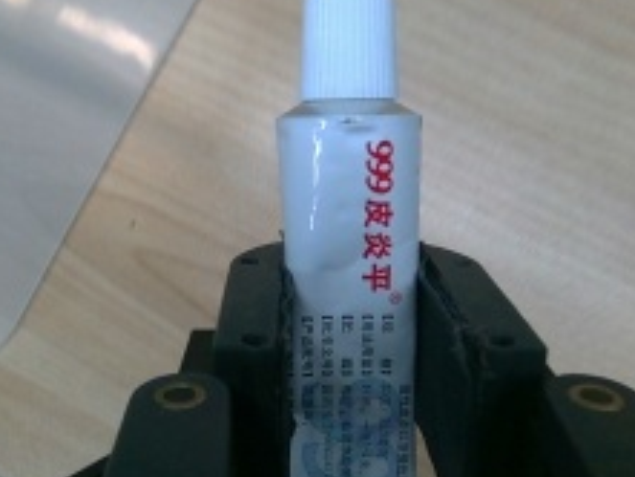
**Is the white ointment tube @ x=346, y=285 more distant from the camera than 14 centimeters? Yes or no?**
No.

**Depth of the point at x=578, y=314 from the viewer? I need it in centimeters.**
Roughly 16.7 centimeters.

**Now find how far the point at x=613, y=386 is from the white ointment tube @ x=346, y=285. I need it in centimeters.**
Roughly 3.6 centimeters.

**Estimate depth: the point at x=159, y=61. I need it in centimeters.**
Roughly 17.7 centimeters.

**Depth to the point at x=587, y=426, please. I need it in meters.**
Roughly 0.066 meters.

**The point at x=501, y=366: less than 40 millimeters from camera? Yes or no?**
No.

